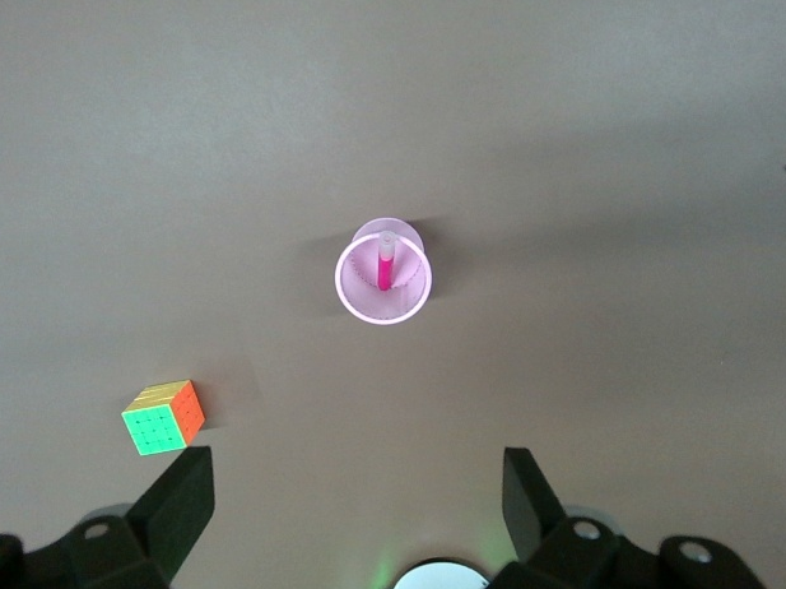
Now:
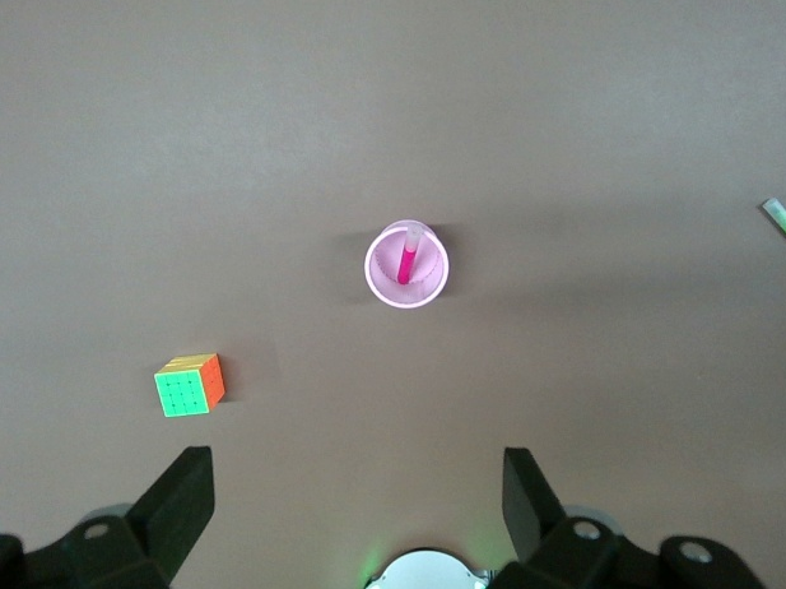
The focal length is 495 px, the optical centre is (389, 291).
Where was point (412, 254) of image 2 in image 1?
[388, 263]
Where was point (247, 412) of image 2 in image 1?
[231, 438]
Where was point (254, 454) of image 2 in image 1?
[244, 480]
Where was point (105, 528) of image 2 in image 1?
on the gripper
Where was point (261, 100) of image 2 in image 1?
[201, 94]
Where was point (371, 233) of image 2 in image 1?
[342, 238]
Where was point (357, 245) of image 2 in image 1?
[328, 251]
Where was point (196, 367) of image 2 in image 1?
[167, 401]
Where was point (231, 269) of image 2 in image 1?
[193, 289]
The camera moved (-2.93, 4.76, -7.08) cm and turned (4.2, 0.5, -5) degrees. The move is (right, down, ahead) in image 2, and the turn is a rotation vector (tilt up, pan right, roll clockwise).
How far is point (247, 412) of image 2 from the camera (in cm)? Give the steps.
Same point in image 1: (231, 438)
Lens distortion: small
Without the rotation = (231, 438) rotated by (-4.2, -0.5, 5) degrees = (208, 464)
Disparity in y = 464 - 412 = 52 px
Pixels from centre = 464 - 291 = 173 px
Depth = (focal length * move down - pixels from centre * move ahead) / disparity = (495 * 4.76 - 173 * (-7.08)) / 52 = (2356.2 - (-1224.84)) / 52 = 3581.04 / 52 = 68.9 cm
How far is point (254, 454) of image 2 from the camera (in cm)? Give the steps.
Same point in image 1: (244, 480)
Lens distortion: small
Without the rotation = (244, 480) rotated by (-4.2, -0.5, 5) degrees = (217, 509)
Disparity in y = 509 - 454 = 55 px
Pixels from centre = 509 - 291 = 218 px
Depth = (focal length * move down - pixels from centre * move ahead) / disparity = (495 * 4.76 - 218 * (-7.08)) / 55 = (2356.2 - (-1543.44)) / 55 = 3899.64 / 55 = 70.9 cm
